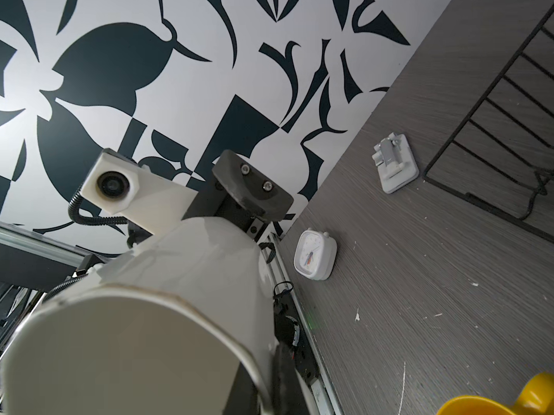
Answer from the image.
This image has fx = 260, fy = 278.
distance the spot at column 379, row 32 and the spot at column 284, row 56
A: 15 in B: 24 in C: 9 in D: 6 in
C
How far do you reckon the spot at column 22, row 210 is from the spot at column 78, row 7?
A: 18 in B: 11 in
A
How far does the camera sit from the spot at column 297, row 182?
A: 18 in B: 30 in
B
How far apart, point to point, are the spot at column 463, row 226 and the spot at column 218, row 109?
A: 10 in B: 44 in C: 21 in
C
